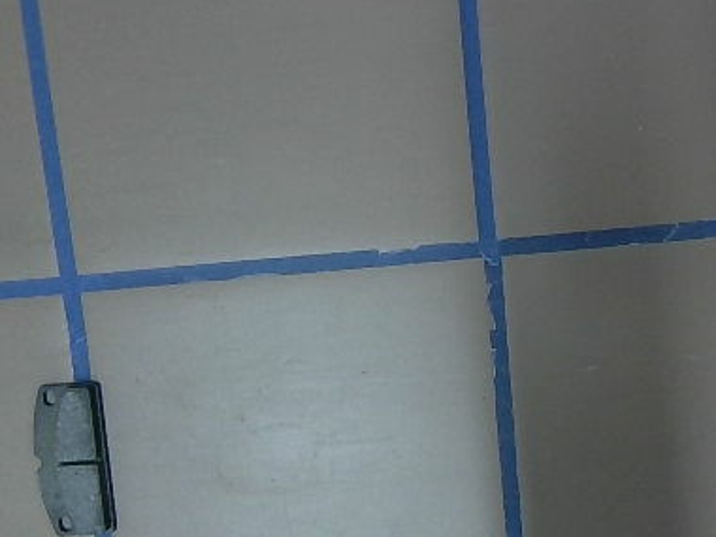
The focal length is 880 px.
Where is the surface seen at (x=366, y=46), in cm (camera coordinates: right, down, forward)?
(0.5, -12.1, 49.2)

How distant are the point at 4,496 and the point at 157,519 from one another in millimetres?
90

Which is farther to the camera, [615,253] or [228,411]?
[228,411]

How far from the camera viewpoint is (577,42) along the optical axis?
0.478 m

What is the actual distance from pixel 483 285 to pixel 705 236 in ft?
0.422

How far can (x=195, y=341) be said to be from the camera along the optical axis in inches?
20.39

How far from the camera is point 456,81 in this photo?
0.488 m

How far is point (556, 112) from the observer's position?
1.585ft

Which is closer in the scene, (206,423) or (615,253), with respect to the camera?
(615,253)

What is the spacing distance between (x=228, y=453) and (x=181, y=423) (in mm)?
32

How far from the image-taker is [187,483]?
52.6 cm

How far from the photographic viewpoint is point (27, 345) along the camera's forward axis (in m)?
0.528

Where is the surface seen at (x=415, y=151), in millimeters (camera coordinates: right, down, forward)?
(32, -65, 494)

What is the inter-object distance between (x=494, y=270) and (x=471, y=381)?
6.6 centimetres

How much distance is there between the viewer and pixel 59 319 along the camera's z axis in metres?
0.525

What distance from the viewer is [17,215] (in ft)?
1.712

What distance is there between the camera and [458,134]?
490mm

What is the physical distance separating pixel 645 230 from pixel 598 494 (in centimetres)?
15.7

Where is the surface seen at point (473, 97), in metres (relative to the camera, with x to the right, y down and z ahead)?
(0.064, -0.094, 0.488)

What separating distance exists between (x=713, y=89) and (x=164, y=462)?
0.377m

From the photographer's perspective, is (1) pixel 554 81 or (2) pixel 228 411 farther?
(2) pixel 228 411
